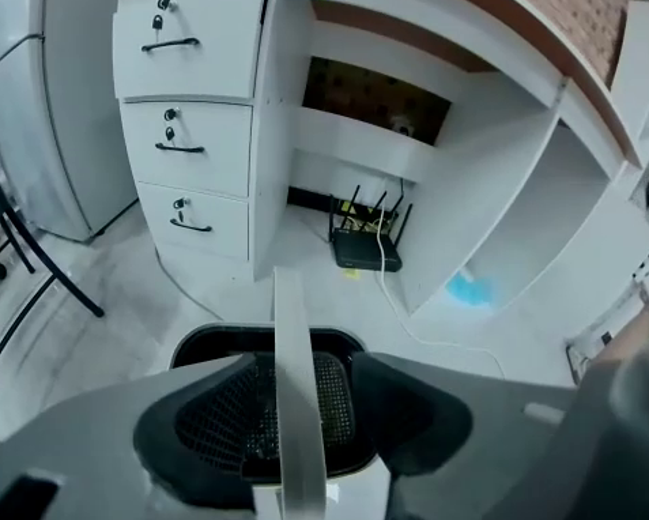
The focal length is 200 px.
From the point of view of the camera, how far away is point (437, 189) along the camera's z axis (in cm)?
62.1

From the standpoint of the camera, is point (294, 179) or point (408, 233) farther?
point (294, 179)

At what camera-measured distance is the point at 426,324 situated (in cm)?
62.8

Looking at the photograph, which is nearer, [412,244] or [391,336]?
[391,336]

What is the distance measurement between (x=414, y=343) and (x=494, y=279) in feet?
1.336

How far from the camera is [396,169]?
72.3cm

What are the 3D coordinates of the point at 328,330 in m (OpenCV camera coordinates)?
(0.007, 0.110, 0.314)

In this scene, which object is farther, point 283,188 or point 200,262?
point 283,188

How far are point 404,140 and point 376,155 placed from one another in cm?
11.6

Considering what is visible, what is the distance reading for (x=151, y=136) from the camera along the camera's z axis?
11.53 inches

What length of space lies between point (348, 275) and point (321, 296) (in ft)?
0.458

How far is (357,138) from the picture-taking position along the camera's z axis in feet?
2.151

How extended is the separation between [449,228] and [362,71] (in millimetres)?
645

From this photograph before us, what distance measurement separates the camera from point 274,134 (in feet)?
1.303

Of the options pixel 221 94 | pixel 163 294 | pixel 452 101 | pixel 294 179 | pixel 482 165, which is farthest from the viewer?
pixel 294 179

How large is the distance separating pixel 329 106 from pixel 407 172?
1.295ft

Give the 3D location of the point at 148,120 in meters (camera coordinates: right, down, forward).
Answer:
(-0.337, -0.273, 0.269)

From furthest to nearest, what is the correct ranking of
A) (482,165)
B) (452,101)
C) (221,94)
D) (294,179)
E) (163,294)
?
1. (294,179)
2. (452,101)
3. (163,294)
4. (482,165)
5. (221,94)

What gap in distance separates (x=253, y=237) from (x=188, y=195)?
17.9cm

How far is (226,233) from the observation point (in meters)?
0.458

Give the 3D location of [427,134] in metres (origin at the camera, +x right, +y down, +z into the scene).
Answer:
(0.442, -0.523, 0.739)

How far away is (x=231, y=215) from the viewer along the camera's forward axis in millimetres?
423

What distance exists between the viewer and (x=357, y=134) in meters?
0.646
